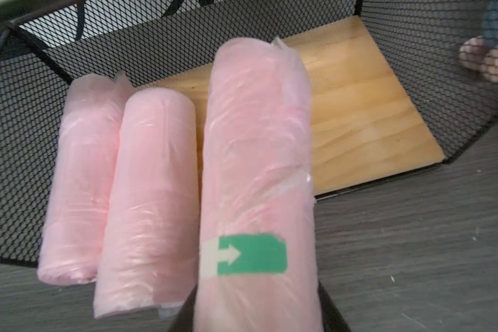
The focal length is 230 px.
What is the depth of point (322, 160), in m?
0.167
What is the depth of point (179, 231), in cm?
12.9
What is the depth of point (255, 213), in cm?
6.9
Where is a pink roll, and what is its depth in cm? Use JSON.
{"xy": [148, 267], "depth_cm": 11.7}
